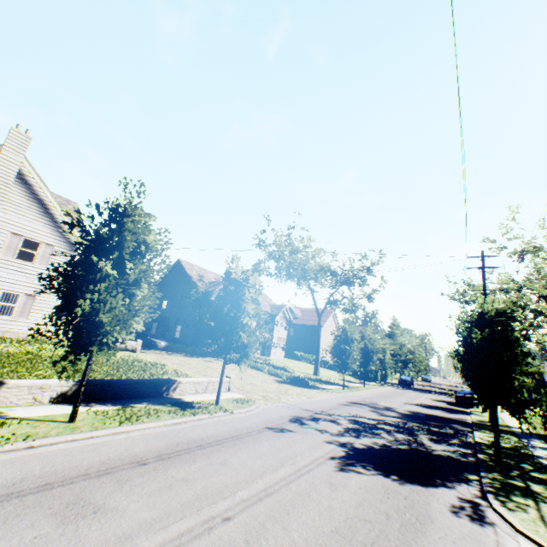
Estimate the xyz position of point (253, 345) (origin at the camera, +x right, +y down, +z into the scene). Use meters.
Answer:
(-1.02, 3.66, 13.87)

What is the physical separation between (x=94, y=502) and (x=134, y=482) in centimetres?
88

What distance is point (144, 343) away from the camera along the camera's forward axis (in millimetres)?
29719

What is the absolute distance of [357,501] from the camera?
20.0ft

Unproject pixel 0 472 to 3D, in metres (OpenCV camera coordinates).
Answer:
(-5.26, 3.83, 5.27)

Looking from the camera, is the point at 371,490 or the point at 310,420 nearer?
the point at 371,490

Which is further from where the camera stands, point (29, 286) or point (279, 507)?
point (29, 286)

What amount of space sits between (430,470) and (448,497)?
6.28 feet

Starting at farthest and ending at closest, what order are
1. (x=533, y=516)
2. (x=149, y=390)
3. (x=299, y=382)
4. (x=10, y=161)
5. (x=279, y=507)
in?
(x=299, y=382), (x=10, y=161), (x=149, y=390), (x=533, y=516), (x=279, y=507)

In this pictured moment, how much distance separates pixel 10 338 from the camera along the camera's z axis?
16.5 m

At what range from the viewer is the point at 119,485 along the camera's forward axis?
211 inches

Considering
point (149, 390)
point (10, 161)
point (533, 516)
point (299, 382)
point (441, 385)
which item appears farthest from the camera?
point (441, 385)

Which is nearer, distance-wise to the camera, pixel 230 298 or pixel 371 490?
pixel 371 490

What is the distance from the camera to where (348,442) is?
1033 centimetres

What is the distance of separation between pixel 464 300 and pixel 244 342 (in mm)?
55665

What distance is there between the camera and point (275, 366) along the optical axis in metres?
32.8

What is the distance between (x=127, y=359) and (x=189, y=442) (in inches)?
561

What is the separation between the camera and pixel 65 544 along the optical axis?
379 cm

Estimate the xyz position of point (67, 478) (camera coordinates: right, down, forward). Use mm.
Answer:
(-4048, 4032, 5387)

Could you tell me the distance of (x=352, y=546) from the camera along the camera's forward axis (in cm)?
459

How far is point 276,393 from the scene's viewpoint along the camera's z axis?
18578 mm

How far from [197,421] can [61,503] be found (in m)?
5.88

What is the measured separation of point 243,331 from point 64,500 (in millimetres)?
9372
